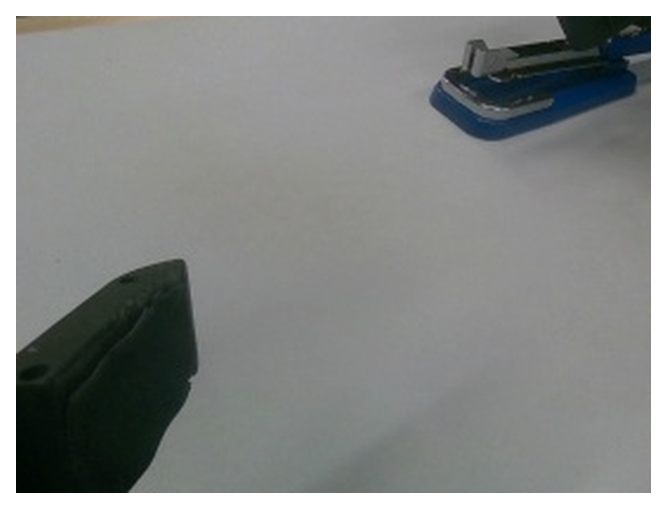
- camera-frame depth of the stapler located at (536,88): 280 mm
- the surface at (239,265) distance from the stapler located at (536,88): 196 mm
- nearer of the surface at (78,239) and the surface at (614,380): the surface at (614,380)
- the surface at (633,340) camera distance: 178 mm
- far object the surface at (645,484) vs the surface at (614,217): the surface at (614,217)
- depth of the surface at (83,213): 225 mm
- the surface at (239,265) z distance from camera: 204 mm
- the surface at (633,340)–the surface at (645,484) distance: 54 mm
